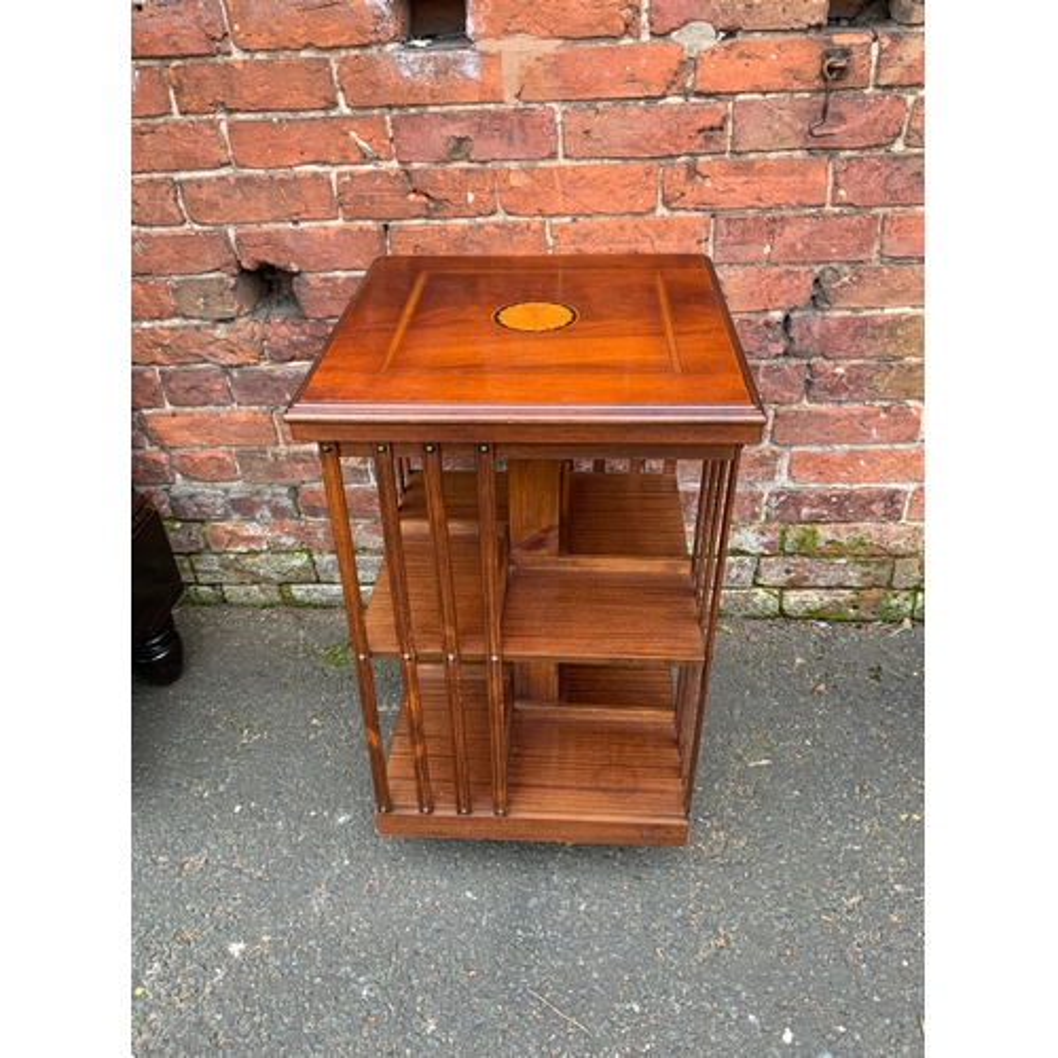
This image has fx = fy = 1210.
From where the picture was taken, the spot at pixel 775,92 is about 1.57 m away.
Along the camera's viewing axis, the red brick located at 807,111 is 1.58 m out.
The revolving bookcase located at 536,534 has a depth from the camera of 1.49 m.
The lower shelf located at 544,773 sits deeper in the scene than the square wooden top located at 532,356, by 0.29 m.
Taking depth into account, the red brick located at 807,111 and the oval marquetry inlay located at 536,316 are 0.50 m apart.
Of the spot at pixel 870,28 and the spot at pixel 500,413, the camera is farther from the spot at pixel 870,28.
